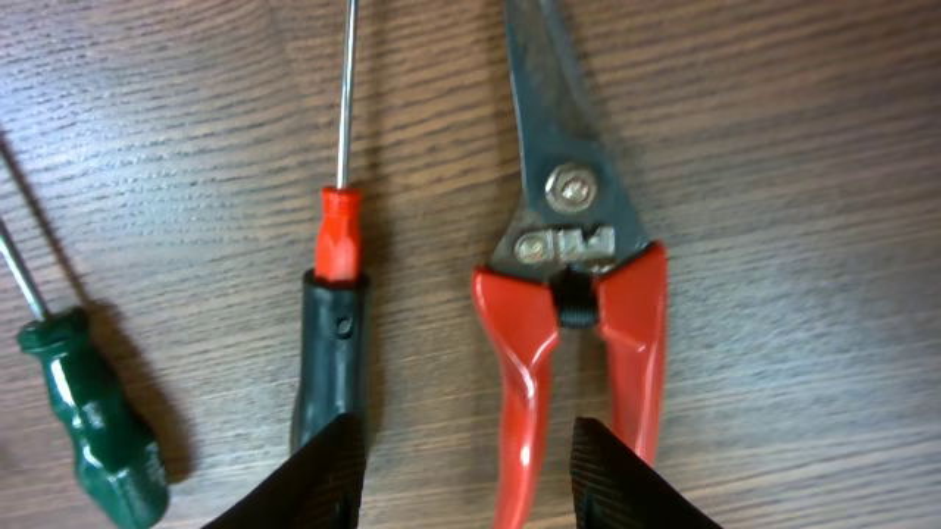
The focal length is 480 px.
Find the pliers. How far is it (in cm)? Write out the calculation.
Location: (574, 274)
Opposite edges: (485, 264), (666, 264)
Apparent size = 666 - 485 = 181 px
Actual size ≈ 4.7 cm
Distance = focal length × actual size / apparent size = 480 × 4.7 / 181 = 12.5 cm
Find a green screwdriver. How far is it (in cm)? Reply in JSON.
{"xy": [119, 465], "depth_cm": 14.1}
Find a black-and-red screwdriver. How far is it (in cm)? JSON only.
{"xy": [331, 394], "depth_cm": 12.9}
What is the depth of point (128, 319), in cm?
14.2
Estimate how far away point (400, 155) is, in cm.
12.6
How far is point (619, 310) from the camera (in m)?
0.124
